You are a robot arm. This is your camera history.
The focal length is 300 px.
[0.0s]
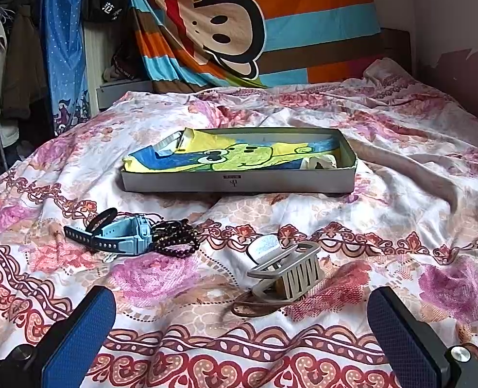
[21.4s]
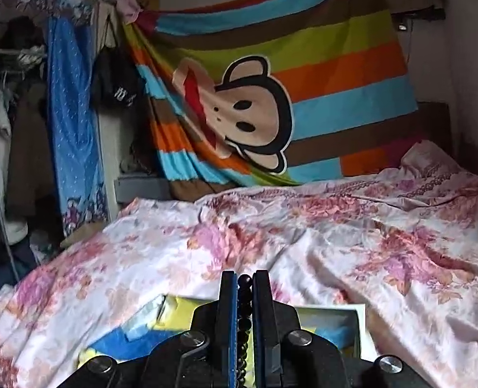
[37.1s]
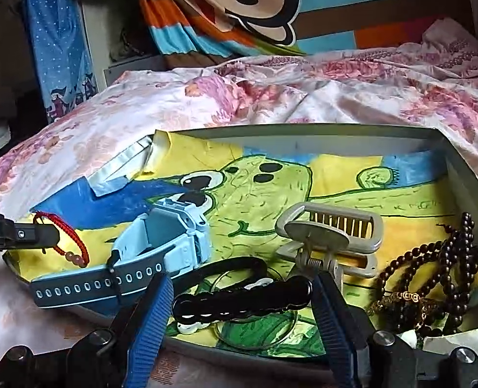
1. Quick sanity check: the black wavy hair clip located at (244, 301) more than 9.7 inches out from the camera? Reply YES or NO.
NO
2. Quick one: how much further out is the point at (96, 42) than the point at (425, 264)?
43.0 inches
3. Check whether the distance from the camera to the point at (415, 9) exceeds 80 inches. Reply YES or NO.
NO
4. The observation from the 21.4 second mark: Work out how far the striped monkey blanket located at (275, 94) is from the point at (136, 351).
58.0 inches
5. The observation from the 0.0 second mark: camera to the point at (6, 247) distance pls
9.6 inches
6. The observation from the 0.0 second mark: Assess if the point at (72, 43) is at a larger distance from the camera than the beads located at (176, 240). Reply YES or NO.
YES
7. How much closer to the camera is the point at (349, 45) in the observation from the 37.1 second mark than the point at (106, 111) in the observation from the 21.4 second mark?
8.7 inches
